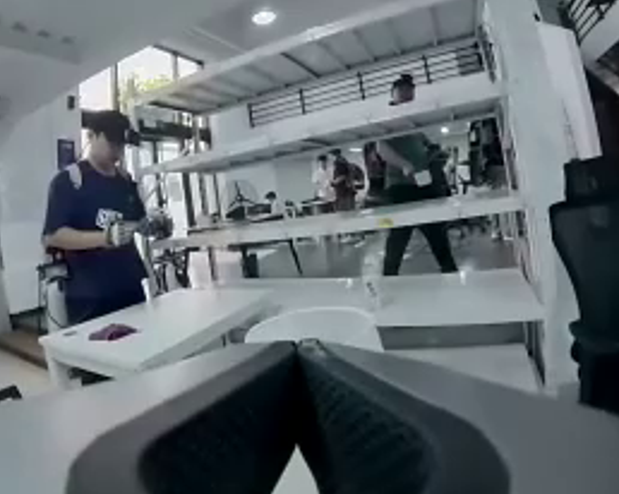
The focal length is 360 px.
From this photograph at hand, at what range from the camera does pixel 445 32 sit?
1.537 m

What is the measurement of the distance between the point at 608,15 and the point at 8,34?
759.4cm

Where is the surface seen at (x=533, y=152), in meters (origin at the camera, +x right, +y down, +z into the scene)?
(1.037, -0.394, 1.485)

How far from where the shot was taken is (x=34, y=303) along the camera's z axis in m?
3.931

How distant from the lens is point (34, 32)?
7.616 feet

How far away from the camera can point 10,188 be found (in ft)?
12.016

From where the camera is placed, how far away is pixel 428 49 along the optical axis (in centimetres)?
175.3

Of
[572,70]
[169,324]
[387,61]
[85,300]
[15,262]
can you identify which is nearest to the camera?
[169,324]

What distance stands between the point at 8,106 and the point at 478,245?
6.280m

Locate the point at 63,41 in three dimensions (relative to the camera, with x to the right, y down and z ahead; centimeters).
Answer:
(-233.4, -182.9, 260.7)

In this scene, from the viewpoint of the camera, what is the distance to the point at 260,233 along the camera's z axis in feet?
5.702

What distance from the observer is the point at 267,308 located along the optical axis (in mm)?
1702

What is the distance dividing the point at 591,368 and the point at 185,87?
2.159 m

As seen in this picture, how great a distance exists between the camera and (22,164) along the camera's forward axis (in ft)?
12.430

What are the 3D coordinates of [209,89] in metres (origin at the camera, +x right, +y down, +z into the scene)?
(-0.584, -0.903, 1.921)

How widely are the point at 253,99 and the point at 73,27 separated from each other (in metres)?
1.936

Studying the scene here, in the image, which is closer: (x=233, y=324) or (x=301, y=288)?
(x=233, y=324)

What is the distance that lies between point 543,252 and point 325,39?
1.298 m

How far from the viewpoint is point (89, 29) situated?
2.522 m

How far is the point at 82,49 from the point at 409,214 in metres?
3.411

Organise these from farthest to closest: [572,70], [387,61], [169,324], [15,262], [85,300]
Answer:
[15,262], [572,70], [387,61], [85,300], [169,324]

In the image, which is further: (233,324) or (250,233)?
(250,233)

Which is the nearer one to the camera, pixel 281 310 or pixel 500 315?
pixel 500 315
